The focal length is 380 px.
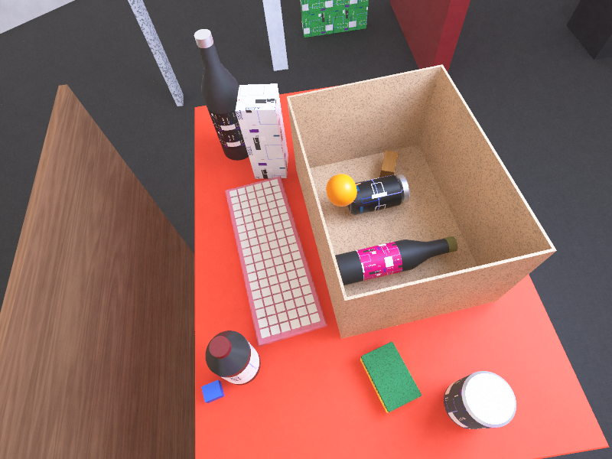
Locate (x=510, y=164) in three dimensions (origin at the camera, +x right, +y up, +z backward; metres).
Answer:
(1.064, 0.340, -1.971)

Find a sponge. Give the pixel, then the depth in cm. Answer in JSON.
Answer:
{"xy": [390, 377], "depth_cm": 63.4}

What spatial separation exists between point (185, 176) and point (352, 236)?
59.32 inches

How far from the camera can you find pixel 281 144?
0.78 metres

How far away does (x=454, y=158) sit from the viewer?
0.74m

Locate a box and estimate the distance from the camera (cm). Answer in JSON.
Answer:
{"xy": [263, 129], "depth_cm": 74.1}

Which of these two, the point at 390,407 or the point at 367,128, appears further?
the point at 367,128

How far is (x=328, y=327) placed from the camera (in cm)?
70.8

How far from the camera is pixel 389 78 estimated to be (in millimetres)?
708

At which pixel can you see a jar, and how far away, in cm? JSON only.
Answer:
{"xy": [380, 194], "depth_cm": 76.7}

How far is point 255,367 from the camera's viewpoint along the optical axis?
0.64m

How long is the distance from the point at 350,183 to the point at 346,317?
0.27m

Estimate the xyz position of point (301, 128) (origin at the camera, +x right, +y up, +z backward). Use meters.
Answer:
(-0.010, 0.204, -0.770)

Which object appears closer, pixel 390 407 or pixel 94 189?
pixel 390 407

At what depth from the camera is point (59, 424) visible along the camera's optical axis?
70.8cm

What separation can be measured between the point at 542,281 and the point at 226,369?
1.59 m

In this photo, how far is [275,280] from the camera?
0.74 meters

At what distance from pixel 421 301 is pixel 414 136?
1.423ft

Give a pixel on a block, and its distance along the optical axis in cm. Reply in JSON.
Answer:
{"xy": [213, 391], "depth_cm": 64.8}

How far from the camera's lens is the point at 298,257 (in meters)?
0.76

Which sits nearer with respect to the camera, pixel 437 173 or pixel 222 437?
pixel 222 437
